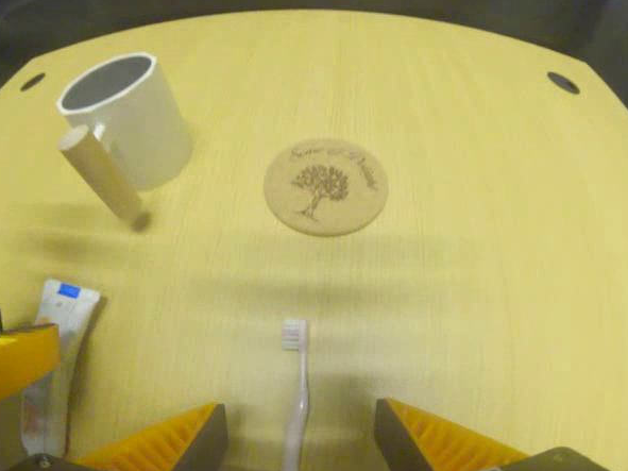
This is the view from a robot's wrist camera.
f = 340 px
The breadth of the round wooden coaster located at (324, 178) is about 96 mm.
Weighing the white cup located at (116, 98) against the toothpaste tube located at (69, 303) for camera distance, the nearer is the white cup.
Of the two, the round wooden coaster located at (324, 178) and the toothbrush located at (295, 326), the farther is the round wooden coaster.
